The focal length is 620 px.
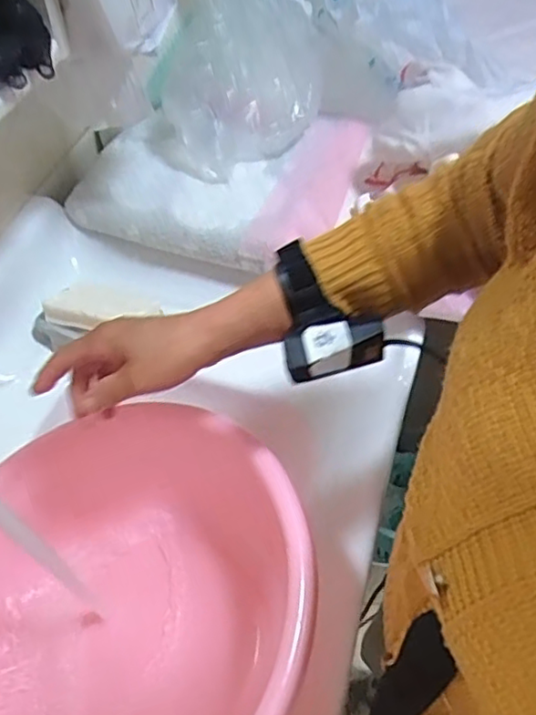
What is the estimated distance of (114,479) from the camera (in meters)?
0.563

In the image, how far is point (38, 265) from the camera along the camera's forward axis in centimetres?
67.1

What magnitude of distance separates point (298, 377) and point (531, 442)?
200 millimetres

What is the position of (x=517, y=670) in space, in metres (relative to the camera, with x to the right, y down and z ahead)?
(0.090, 0.112, 0.216)

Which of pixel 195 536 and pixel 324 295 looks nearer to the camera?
pixel 324 295

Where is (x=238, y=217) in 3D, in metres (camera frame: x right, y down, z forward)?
(-0.032, -0.150, 0.680)

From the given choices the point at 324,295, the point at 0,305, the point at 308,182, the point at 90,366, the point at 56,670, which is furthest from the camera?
the point at 308,182

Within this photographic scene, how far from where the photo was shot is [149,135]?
2.508 ft

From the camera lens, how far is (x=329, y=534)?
0.546 meters

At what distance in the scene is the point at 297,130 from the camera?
0.744m

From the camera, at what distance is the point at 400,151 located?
0.644 m

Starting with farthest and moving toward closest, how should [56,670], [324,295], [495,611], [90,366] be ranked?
[56,670] > [90,366] > [324,295] > [495,611]

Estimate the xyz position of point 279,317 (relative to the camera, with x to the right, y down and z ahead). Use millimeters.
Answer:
(8, -28, 440)

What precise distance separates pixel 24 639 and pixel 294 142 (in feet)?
1.960

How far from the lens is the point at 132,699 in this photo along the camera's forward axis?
0.507 meters

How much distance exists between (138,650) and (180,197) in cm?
46.2

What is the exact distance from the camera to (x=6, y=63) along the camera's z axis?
18.42 inches

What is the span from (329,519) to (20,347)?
368 millimetres

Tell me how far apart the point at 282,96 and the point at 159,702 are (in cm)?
60.9

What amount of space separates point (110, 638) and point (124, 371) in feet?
0.869

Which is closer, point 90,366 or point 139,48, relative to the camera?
point 90,366

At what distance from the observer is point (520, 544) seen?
0.225 m

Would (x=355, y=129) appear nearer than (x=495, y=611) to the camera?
No
